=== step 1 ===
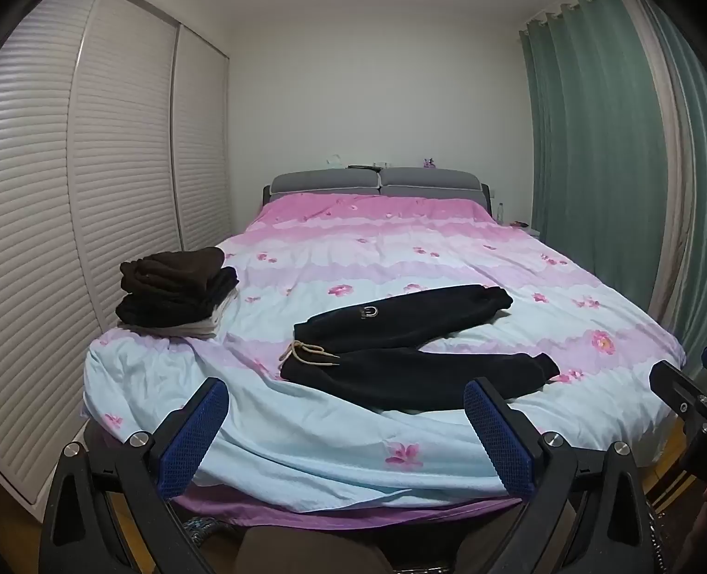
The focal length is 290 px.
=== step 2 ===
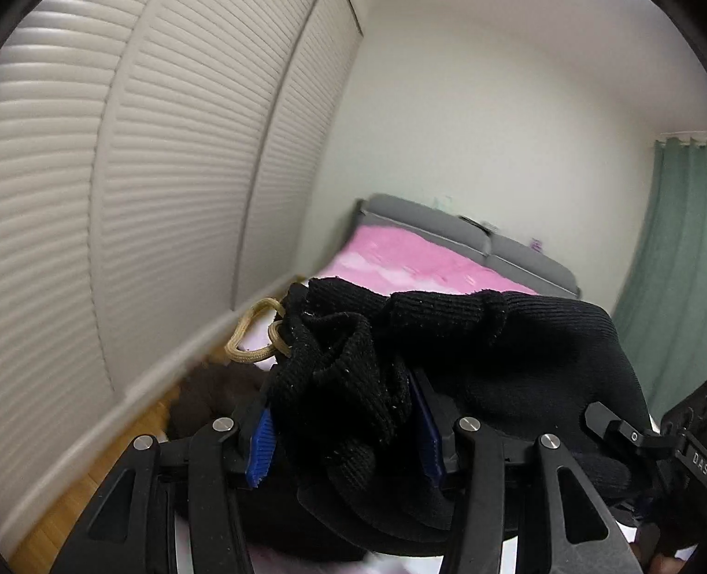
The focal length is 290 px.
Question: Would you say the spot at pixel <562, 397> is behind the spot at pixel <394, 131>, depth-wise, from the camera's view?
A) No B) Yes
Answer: A

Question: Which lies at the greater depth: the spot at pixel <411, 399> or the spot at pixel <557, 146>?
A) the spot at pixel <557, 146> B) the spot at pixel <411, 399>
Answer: A

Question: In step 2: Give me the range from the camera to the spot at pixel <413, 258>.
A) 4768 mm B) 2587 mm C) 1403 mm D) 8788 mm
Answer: C

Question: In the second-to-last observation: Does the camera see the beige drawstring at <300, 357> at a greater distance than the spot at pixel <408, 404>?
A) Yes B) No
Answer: A

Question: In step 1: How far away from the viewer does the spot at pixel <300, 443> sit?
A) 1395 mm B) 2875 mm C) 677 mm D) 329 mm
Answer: D

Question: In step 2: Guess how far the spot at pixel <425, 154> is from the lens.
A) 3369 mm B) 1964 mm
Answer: B

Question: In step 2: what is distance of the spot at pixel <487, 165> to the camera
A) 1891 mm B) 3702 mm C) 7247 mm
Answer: A

